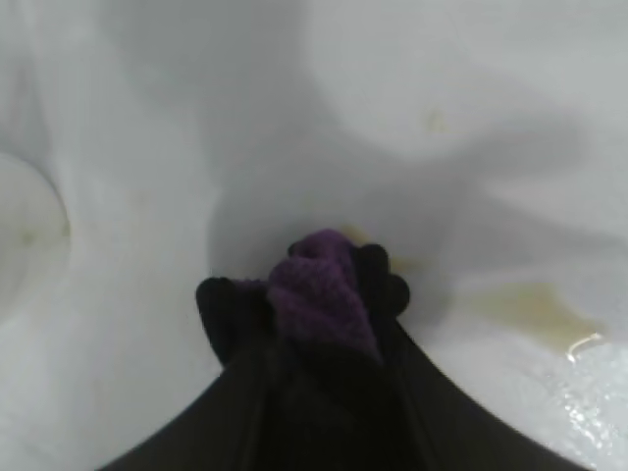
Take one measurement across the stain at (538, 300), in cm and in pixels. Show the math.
Actual size: about 1.4 cm
Edges: (523, 333), (547, 282)
Size in the image = sqrt((547 - 523)^2 + (333 - 282)^2) = 56 px
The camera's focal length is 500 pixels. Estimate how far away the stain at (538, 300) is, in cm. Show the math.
Depth = focal length * actual size / size in the image = 500 * 1.4 / 56 = 12.5 cm
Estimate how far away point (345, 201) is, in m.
0.13
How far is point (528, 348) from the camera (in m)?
0.13
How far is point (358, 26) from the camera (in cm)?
12.6
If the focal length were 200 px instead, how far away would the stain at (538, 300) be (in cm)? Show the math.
Depth = focal length * actual size / size in the image = 200 * 1.4 / 56 = 5.0 cm
